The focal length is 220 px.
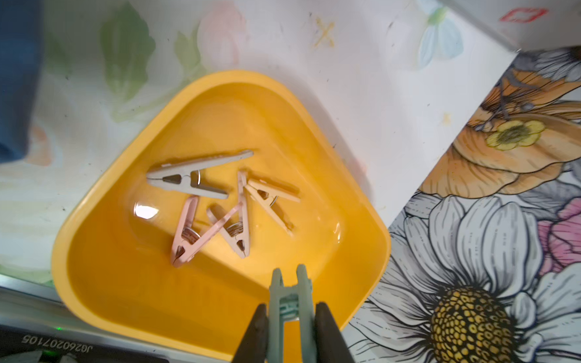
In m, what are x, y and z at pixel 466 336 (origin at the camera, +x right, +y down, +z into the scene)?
(0.207, 0.170, 0.256)

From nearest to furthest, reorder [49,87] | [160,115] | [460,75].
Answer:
[160,115], [49,87], [460,75]

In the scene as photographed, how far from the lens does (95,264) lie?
0.129 meters

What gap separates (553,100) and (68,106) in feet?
1.925

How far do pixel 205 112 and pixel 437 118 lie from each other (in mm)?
308

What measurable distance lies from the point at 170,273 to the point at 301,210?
13.2 centimetres

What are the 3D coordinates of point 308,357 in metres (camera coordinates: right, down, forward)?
(0.006, 0.054, 0.071)

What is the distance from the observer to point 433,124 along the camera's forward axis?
31.2 centimetres

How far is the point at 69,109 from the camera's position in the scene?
0.454 ft

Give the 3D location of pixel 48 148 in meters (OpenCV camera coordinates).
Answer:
(-0.152, -0.019, 0.139)

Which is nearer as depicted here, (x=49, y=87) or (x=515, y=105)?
(x=49, y=87)

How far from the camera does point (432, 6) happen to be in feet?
0.816

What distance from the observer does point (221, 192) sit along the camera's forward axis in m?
0.189

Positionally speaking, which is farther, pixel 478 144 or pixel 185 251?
pixel 478 144

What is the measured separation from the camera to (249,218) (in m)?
0.214

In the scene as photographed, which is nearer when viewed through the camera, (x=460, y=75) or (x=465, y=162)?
(x=460, y=75)

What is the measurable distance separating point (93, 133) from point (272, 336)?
0.163 m

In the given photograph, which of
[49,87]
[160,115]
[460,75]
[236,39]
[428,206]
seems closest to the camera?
[160,115]

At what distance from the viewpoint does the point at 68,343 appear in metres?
0.141

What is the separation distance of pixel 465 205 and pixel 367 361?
10.19 inches

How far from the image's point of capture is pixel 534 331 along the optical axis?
0.226 m

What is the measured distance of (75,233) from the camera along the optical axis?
0.105m

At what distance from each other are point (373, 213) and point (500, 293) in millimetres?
208
